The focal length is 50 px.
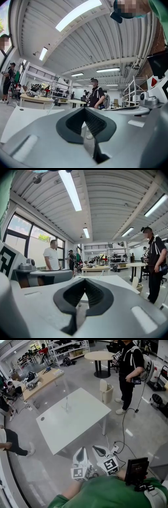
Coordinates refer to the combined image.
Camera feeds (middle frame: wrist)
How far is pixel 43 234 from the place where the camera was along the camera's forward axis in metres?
1.94

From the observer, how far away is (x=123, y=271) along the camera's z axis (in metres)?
2.87

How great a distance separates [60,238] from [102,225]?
2.78m

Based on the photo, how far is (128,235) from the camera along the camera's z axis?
2488 millimetres

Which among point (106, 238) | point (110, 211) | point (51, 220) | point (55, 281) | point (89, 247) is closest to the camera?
point (55, 281)

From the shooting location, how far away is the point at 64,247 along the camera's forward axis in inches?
144.27

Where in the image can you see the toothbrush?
[102,273]

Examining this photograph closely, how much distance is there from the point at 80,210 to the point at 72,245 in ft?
11.56

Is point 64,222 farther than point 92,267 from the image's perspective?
Yes

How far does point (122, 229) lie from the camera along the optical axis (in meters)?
2.28

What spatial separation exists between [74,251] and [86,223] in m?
2.36

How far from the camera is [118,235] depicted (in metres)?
3.12

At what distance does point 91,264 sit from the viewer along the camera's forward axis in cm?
177.9

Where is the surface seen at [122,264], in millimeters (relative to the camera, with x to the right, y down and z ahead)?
(3094, 830, 3394)

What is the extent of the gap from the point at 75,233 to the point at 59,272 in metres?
3.50

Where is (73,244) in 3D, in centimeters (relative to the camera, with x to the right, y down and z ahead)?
(-106.6, -90.3, 468.4)

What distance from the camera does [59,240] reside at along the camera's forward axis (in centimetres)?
326.6

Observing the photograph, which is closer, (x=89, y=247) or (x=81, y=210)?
(x=81, y=210)
